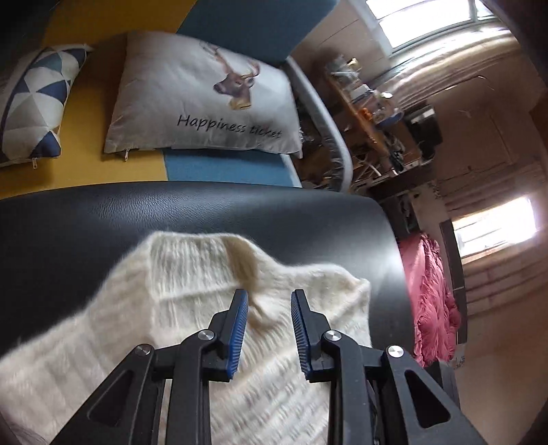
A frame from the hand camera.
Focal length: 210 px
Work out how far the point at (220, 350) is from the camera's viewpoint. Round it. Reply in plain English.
Around 0.07 m.
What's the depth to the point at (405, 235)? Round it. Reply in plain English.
About 2.40 m.
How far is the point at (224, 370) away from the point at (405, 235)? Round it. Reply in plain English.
Around 2.97 m, point to point.
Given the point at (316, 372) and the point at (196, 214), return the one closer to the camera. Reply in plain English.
Looks like the point at (316, 372).
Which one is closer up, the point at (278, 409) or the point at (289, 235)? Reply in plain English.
That's the point at (278, 409).
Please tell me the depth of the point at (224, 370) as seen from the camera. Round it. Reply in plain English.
That's 0.06 m.
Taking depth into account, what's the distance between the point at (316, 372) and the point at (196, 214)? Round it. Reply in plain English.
Just about 0.15 m.
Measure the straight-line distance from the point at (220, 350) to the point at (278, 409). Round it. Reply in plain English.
Somewhere around 0.13 m.
